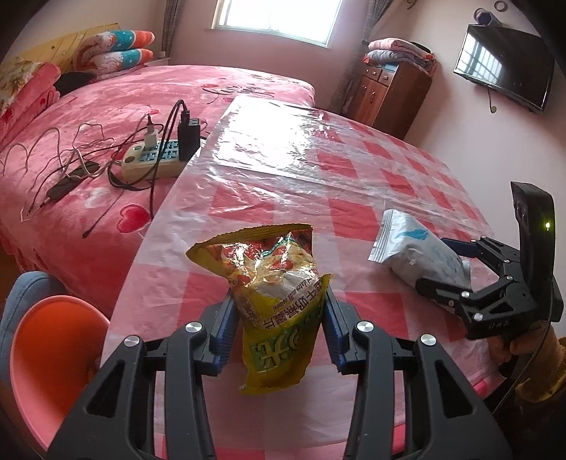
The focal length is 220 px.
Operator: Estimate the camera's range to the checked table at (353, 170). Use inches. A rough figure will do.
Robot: Approximately 11 inches.
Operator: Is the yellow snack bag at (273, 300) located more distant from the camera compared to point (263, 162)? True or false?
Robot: False.
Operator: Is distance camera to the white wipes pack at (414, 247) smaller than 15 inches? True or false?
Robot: True.
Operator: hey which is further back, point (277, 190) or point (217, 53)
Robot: Point (217, 53).
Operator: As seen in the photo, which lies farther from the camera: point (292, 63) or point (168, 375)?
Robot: Point (292, 63).
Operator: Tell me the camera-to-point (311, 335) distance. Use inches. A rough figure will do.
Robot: Approximately 4 inches.
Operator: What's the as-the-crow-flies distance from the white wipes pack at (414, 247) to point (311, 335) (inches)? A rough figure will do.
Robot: Approximately 5 inches.
